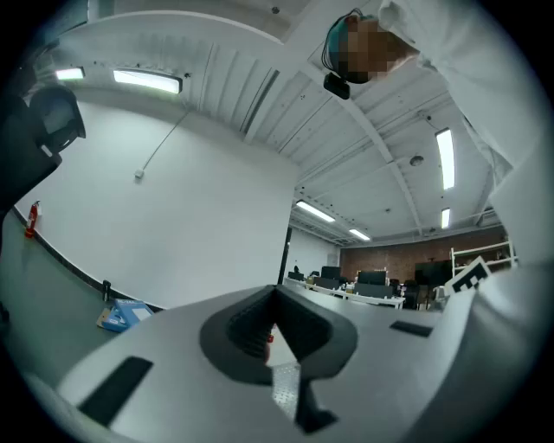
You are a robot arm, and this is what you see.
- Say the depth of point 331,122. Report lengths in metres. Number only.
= 1.33
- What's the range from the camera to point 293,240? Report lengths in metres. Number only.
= 4.79
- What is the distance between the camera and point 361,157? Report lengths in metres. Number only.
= 1.69
